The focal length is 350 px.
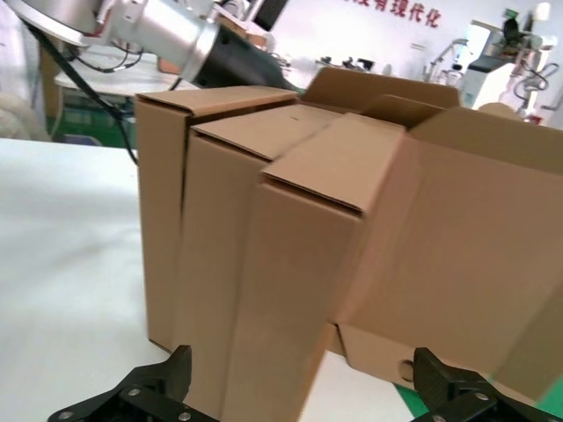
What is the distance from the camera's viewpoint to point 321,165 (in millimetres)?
177

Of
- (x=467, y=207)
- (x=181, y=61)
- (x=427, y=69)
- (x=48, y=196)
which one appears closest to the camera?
(x=467, y=207)

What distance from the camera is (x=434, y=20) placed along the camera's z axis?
16.262ft

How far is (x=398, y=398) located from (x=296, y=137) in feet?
0.940

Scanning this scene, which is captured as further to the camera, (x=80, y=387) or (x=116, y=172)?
(x=116, y=172)

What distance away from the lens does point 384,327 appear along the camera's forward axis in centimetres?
38.7

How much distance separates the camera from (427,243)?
34.4 cm

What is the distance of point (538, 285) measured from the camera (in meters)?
0.314

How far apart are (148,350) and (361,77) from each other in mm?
318

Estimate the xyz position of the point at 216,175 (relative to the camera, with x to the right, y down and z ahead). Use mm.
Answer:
(-38, -21, 195)

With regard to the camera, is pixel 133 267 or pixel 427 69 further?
pixel 427 69

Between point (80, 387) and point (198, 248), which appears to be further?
point (80, 387)

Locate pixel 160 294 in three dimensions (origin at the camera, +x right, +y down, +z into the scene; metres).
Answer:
(-0.102, 0.068, 0.286)

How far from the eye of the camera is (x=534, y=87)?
2.456 m

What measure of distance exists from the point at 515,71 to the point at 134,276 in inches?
120.98

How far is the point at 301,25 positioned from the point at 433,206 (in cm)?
489.6

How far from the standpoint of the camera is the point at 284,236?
16.9 cm

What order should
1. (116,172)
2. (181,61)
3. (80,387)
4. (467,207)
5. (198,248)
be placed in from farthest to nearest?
(116,172)
(181,61)
(467,207)
(80,387)
(198,248)

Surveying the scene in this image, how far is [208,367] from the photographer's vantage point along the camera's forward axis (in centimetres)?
25.4

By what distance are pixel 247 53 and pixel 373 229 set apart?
0.229m

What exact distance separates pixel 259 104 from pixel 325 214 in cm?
16.0

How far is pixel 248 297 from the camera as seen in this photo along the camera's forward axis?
20.1 centimetres

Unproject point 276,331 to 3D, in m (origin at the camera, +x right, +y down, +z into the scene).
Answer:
(-0.004, 0.069, 0.200)
